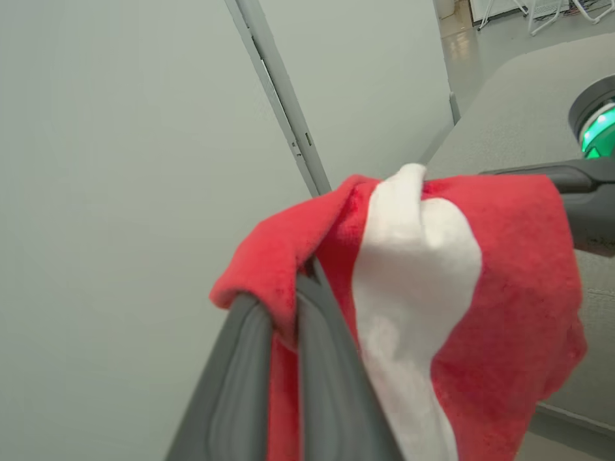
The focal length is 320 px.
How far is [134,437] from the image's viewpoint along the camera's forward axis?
511mm

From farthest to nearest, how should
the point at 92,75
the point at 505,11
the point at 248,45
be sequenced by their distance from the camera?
the point at 505,11 → the point at 248,45 → the point at 92,75

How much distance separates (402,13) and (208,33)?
33.45 inches

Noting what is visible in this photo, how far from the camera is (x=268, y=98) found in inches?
27.25

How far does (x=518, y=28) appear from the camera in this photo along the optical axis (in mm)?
2928

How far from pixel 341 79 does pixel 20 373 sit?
93.0 cm

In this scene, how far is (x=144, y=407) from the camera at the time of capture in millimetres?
521

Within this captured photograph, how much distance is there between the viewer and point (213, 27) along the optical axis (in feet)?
1.88

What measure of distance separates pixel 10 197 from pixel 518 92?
1061 mm

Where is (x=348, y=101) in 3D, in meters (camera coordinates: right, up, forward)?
(0.118, 0.371, 0.907)

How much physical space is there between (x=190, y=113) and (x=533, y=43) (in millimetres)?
3013

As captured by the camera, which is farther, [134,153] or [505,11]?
[505,11]

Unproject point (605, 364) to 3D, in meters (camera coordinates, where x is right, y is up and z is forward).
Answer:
(0.363, -0.163, 0.405)

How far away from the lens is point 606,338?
0.39 meters

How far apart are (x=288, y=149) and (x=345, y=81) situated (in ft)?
1.02

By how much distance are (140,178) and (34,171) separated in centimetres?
14.6

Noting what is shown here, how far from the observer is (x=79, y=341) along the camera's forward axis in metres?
0.44

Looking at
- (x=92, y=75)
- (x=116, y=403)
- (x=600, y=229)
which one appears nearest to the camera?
(x=600, y=229)

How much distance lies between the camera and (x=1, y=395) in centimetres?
36.9

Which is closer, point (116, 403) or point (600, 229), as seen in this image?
point (600, 229)

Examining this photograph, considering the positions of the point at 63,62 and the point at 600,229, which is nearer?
the point at 600,229

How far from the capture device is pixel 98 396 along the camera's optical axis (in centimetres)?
46.3

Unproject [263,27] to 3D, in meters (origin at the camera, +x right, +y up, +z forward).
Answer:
(-0.095, 0.445, 0.661)
